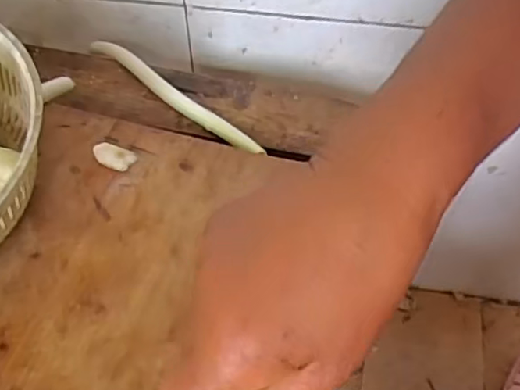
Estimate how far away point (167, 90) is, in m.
0.487
